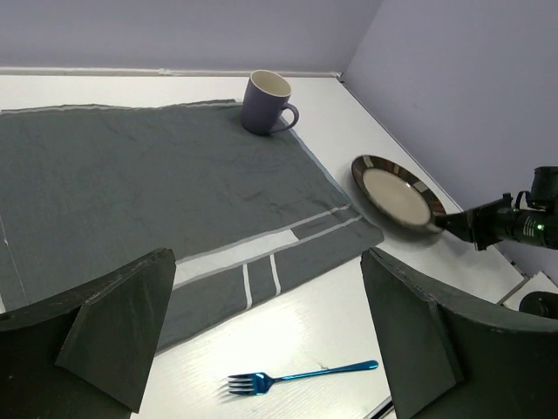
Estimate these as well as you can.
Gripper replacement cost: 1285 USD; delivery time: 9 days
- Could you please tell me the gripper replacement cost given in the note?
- 1285 USD
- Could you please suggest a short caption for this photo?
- Robot arms at a white tabletop
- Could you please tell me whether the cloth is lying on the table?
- Yes, the cloth is spread out on the table.
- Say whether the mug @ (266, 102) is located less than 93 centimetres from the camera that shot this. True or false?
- true
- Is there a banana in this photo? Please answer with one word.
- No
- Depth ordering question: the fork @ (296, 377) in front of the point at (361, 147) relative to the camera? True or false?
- true
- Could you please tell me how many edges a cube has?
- A cube has 12 edges.
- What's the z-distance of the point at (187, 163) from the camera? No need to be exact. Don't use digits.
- fifty-five centimetres
